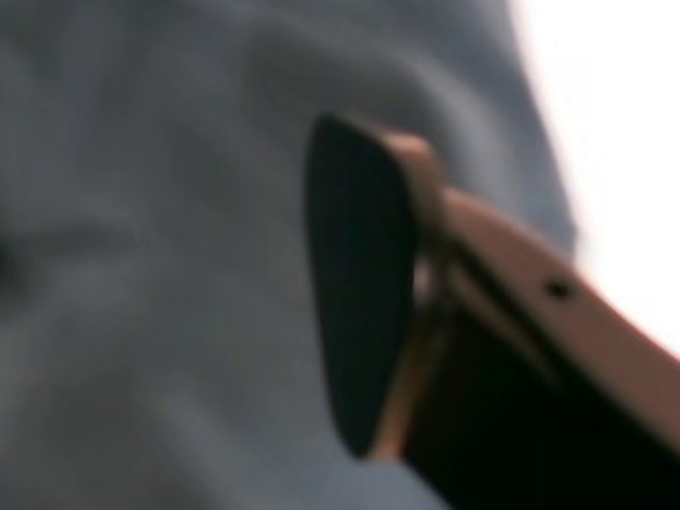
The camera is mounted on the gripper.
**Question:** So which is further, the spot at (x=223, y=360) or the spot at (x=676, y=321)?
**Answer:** spot at (x=676, y=321)

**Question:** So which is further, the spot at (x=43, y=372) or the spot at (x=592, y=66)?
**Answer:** spot at (x=592, y=66)

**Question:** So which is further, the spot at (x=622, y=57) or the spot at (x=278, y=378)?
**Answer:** spot at (x=622, y=57)

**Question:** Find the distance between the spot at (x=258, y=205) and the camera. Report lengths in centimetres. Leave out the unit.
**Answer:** 24.4

